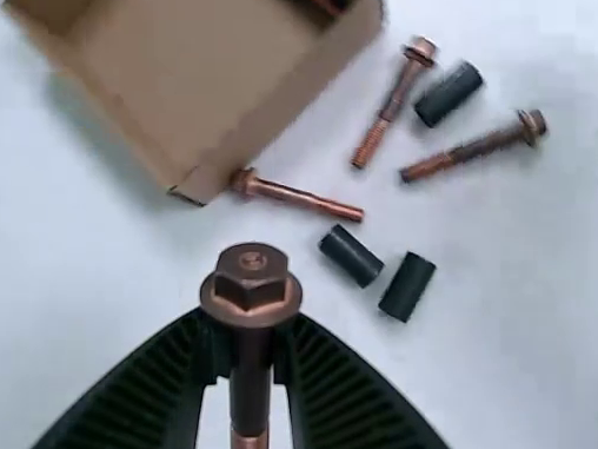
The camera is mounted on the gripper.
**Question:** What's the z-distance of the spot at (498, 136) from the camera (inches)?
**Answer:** 11.2 inches from the camera.

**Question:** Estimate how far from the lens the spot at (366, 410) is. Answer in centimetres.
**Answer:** Its depth is about 9.5 centimetres.

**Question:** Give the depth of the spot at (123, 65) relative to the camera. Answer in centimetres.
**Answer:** 35.0 centimetres, roughly.

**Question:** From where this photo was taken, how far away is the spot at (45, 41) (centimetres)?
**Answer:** The spot at (45, 41) sits about 32.4 centimetres away.

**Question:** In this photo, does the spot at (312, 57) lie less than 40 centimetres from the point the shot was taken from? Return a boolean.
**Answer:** true

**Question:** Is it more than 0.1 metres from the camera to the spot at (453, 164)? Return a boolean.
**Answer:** true

